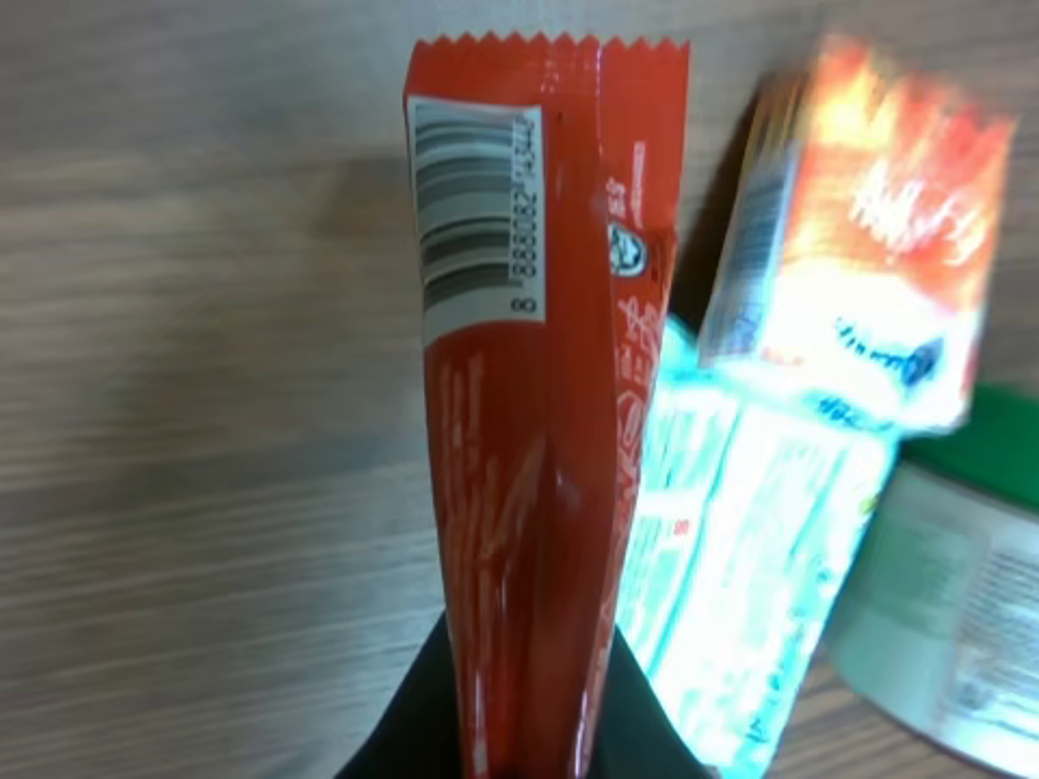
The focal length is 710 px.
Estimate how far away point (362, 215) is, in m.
0.167
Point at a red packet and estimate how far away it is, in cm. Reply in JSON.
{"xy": [542, 117], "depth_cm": 7.5}
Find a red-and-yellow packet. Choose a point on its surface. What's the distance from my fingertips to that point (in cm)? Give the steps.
Where the fingertips would meet: at (502, 640), depth ≈ 9.5 cm
Red-and-yellow packet: at (849, 291), depth ≈ 15.8 cm
Forward = object depth − fingertip depth = 15.8 − 9.5 = 6.3 cm
Right of the fingertips ≈ 7.8 cm
Down from the fingertips ≈ -5.7 cm
Distance = √(forward² + right² + down²) = √(6.3² + 7.8² + (-5.7)²) = 11.5 cm
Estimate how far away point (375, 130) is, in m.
0.163
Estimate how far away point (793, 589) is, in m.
0.185
